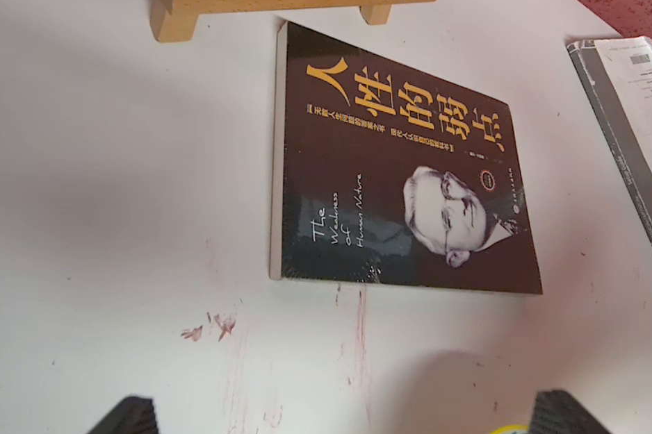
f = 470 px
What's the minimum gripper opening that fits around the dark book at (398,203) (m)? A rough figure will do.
0.14
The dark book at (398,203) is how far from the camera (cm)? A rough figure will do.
29
